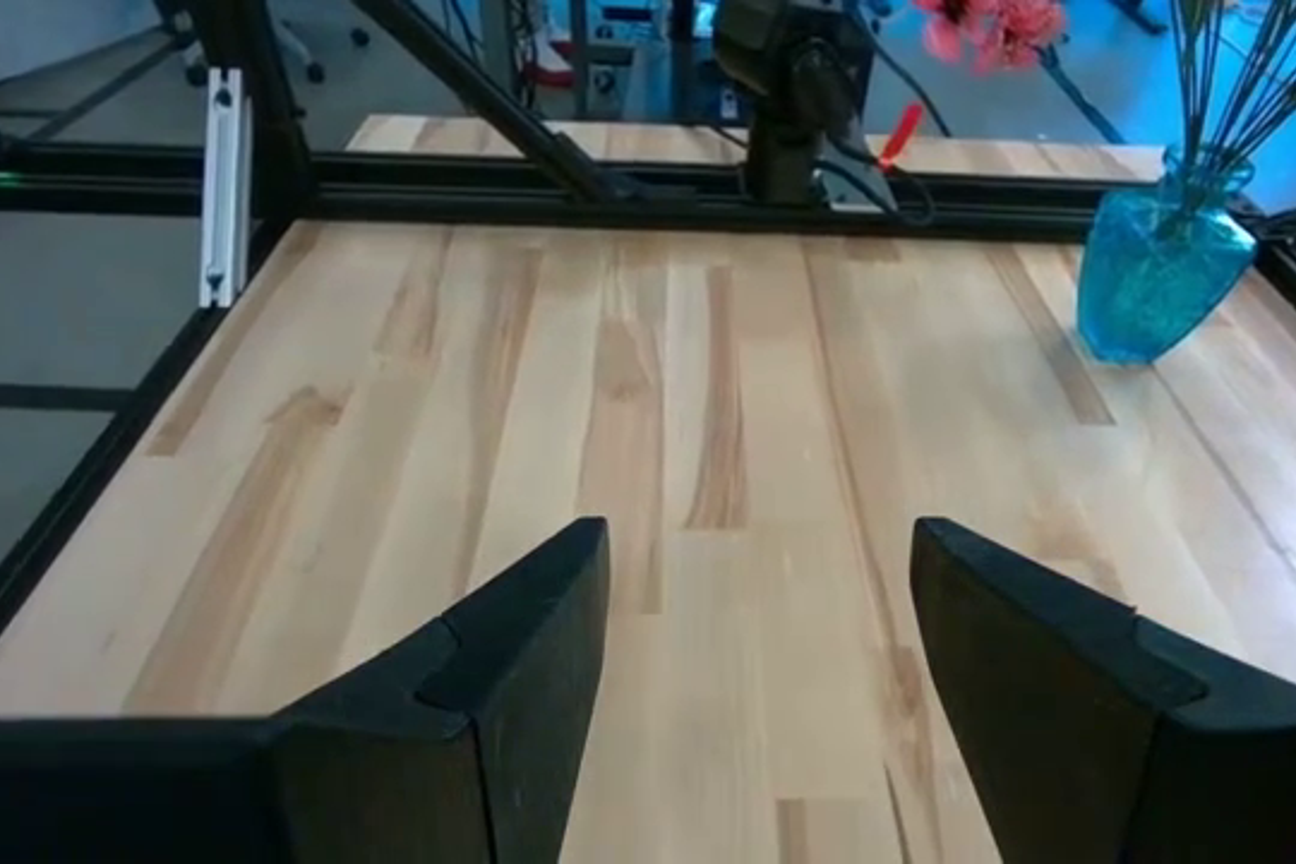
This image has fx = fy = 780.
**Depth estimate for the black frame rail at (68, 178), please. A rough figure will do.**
56 centimetres

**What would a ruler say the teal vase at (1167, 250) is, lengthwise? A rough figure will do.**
12 centimetres

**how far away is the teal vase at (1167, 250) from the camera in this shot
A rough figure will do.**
44 centimetres

